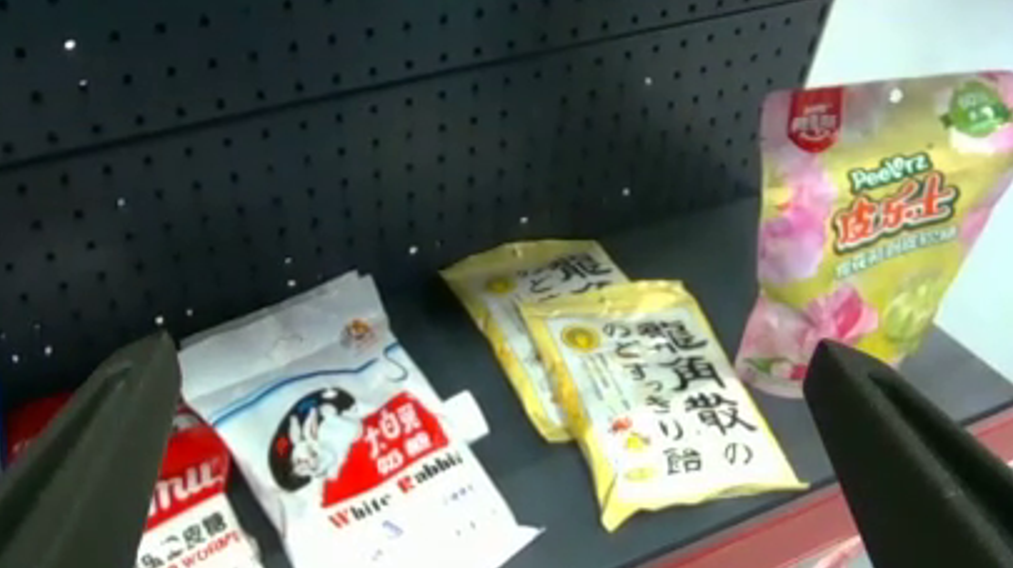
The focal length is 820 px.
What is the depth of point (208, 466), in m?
0.46
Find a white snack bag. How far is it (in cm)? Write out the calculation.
Pixel: (383, 504)
Endpoints: (266, 508), (436, 398)
Apparent size = √((436 − 266)² + (508 − 398)²) = 202 px
Physical size ≈ 12.1 cm
Depth = focal length × physical size / apparent size = 820 × 12.1 / 202 = 49.1 cm
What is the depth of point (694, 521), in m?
0.50
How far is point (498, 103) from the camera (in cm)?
57.8
